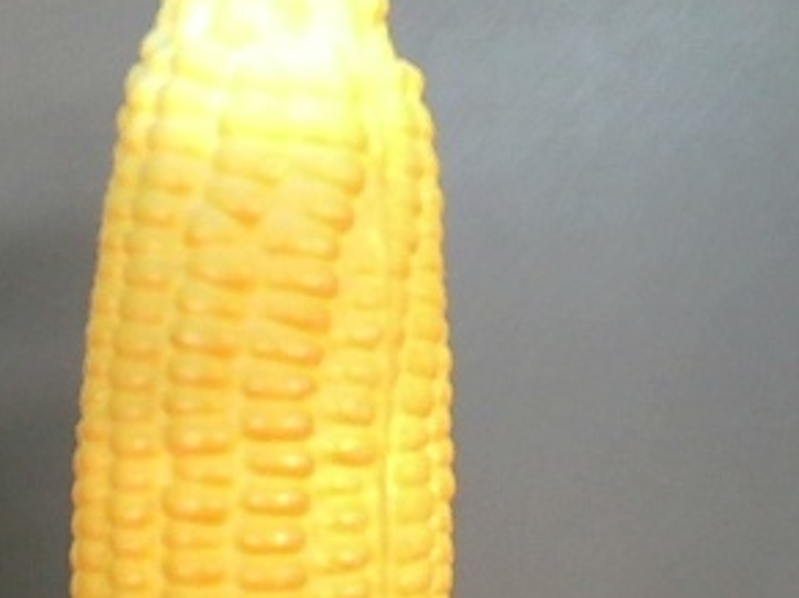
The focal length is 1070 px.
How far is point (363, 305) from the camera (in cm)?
11.4
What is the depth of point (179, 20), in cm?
11.4
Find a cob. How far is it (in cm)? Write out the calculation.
Location: (262, 555)
Endpoints: (83, 415), (448, 415)
Span in pixels = 448 - 83 = 365 px
Real span ≈ 4.2 cm
Depth = focal length × real span / span in pixels = 1070 × 4.2 / 365 = 12.3 cm
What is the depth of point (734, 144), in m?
0.348
